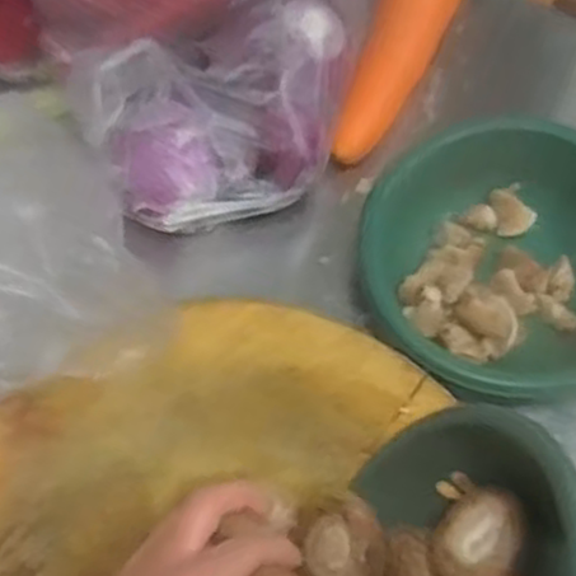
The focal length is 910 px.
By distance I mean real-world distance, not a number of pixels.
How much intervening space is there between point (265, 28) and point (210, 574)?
35.9cm

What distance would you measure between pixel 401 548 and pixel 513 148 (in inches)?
12.56

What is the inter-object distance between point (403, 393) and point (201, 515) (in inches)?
6.62

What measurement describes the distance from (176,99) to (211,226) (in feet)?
0.394

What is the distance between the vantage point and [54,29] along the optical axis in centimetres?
64.3

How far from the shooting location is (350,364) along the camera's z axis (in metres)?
0.569

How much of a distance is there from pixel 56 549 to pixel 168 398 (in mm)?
109

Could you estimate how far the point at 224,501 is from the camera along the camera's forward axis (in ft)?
1.506

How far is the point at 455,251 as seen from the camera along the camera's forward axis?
0.658 m

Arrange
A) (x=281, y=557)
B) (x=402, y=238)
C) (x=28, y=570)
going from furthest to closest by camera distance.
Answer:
1. (x=402, y=238)
2. (x=28, y=570)
3. (x=281, y=557)

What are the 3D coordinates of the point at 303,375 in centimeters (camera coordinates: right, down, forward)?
(0.9, 5.5, 56.4)

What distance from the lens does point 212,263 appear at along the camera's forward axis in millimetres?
689

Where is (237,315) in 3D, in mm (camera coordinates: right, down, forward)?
(-32, 18, 582)

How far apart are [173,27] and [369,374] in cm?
27.2

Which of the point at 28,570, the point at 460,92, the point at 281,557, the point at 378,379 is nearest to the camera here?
the point at 281,557

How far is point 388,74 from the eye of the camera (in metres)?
0.696

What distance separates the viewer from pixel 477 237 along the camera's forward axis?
0.673 m

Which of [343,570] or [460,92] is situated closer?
[343,570]

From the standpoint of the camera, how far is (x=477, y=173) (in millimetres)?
662

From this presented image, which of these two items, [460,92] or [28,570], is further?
[460,92]

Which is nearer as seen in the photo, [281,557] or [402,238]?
[281,557]

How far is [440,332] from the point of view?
61.9 centimetres

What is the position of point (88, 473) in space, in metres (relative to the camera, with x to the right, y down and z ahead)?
(-0.117, 0.108, 0.528)
